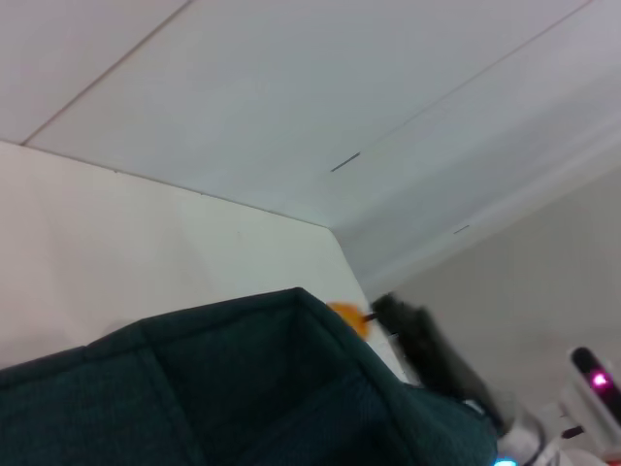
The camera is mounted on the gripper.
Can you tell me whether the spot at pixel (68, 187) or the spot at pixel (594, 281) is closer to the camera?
spot at pixel (68, 187)
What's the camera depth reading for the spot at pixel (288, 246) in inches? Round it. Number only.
31
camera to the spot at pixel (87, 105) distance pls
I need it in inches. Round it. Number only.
17
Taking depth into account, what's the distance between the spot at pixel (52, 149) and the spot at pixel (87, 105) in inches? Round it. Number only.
2
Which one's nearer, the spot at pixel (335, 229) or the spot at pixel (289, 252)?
spot at pixel (289, 252)
